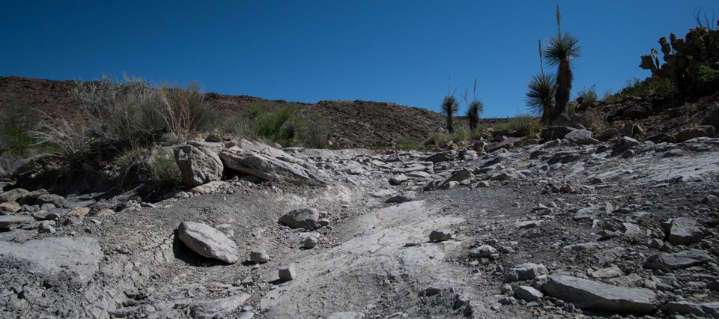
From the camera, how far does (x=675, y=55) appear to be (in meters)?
11.3

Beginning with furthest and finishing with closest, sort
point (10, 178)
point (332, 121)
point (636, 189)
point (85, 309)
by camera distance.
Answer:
point (332, 121), point (10, 178), point (636, 189), point (85, 309)

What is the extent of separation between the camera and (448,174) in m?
7.66

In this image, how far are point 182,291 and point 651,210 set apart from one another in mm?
3560

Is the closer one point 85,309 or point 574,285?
point 574,285

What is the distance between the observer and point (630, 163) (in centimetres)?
497

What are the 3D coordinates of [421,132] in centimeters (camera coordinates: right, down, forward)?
(368, -163, 2567)

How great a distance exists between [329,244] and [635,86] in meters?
13.4

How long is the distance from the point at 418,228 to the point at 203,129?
601 cm

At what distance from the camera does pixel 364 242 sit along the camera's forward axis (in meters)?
3.98

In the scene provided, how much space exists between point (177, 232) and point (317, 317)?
2163 mm

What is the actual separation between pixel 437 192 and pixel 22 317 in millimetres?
4451

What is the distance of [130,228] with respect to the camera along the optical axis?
4.05 meters

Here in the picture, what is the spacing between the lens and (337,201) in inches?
231

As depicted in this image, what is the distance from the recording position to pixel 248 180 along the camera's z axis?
583cm

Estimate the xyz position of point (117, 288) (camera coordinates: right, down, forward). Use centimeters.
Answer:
(-181, 96, 321)

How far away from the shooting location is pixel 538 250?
289 cm

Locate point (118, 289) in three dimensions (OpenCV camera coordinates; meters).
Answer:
(-1.80, 0.97, 3.21)

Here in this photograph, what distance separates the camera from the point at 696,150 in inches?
185

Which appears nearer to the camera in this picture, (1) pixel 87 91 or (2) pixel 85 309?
(2) pixel 85 309

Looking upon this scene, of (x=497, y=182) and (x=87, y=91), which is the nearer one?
(x=497, y=182)

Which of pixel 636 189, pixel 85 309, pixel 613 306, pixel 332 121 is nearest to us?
pixel 613 306

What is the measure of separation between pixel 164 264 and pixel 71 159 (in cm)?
475
